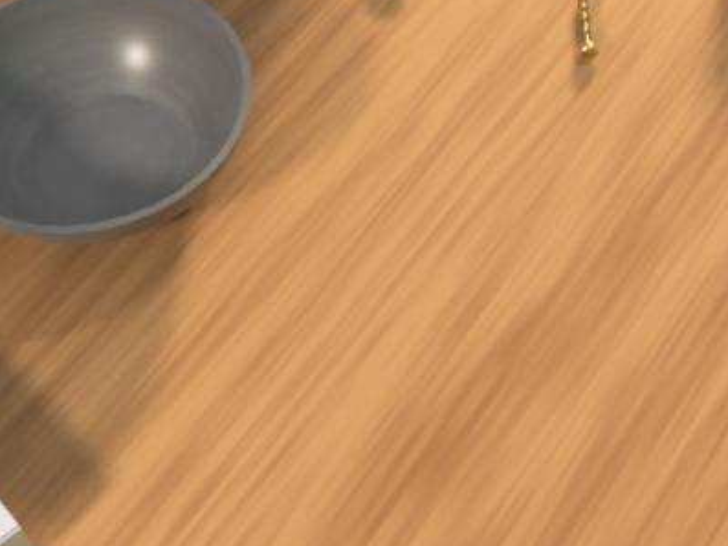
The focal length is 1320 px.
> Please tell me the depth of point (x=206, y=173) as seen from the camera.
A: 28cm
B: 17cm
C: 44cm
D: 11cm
C: 44cm
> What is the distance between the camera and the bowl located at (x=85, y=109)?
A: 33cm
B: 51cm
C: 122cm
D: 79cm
B: 51cm
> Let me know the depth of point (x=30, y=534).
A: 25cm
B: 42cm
B: 42cm
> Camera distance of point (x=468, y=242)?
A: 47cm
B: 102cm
A: 47cm
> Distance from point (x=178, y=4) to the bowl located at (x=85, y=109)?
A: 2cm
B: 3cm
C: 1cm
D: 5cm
D: 5cm
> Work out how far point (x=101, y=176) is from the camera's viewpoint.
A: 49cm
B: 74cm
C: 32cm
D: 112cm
A: 49cm
